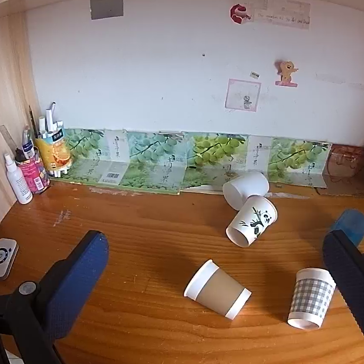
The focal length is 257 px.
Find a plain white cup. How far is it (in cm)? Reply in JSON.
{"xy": [245, 189], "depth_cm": 52.1}
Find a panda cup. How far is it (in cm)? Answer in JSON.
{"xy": [252, 220], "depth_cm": 44.2}
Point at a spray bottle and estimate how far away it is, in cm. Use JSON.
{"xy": [19, 181], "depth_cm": 47.4}
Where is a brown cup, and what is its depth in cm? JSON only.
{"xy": [217, 290], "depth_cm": 32.6}
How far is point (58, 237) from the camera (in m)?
0.44
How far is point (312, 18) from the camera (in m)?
0.44
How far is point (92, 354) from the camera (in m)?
0.26
